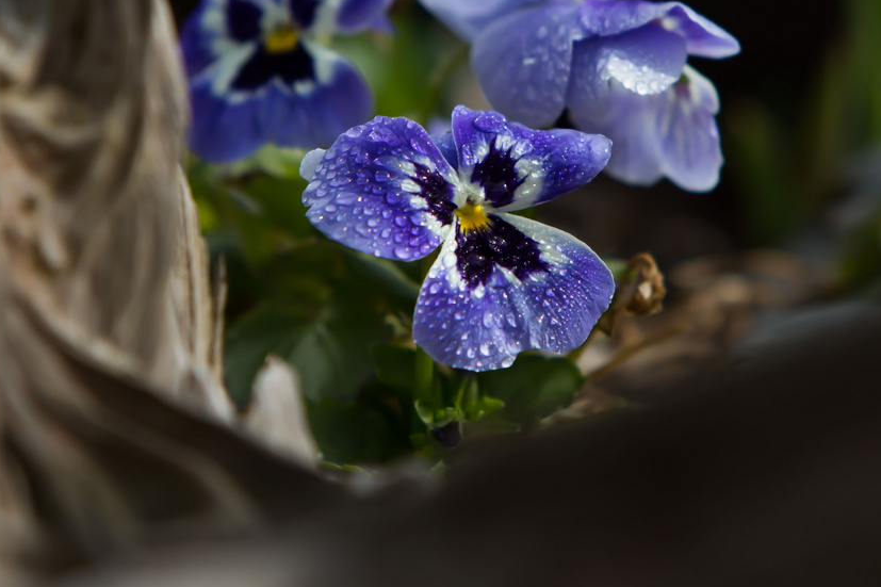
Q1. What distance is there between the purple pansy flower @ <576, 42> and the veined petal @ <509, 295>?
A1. about 45mm

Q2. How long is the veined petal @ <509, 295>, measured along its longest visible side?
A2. about 30mm

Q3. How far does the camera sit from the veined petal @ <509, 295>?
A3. about 229mm

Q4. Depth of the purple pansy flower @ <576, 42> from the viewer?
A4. about 245mm

